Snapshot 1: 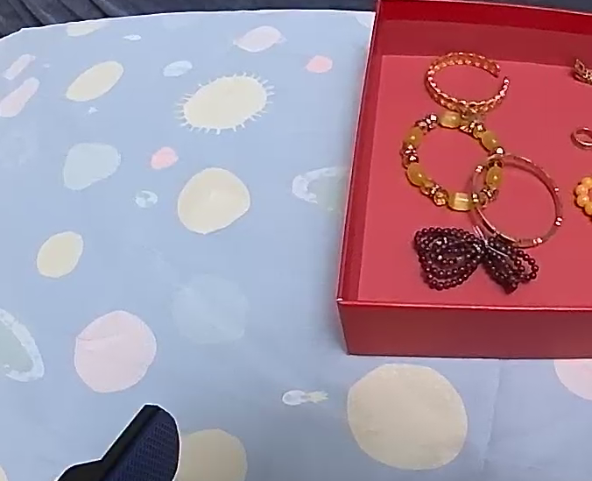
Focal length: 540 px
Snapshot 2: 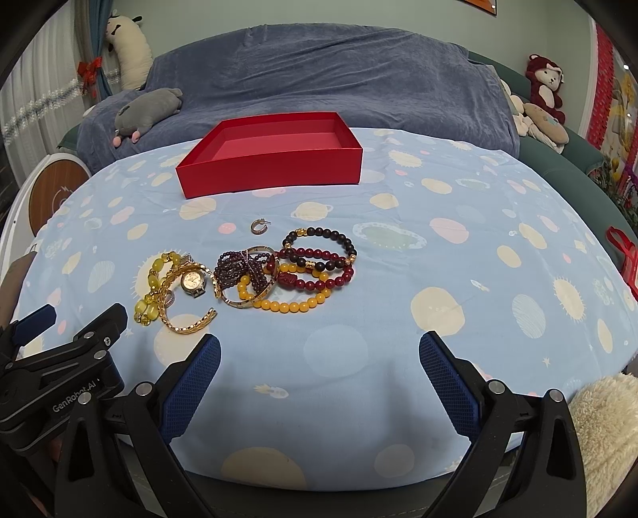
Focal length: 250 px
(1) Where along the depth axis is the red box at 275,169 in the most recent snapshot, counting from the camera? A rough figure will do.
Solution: 280 mm.
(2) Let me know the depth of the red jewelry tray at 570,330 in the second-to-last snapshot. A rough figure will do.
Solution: 198 mm.
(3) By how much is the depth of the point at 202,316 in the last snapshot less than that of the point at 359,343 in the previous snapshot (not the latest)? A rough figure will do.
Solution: 55 mm.
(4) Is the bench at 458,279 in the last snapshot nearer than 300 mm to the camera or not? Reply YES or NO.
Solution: YES.
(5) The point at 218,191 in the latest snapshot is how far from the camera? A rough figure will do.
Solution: 292 mm.
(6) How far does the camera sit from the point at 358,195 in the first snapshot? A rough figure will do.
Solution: 257 mm.
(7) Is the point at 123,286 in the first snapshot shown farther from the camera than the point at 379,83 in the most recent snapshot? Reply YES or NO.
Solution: NO.
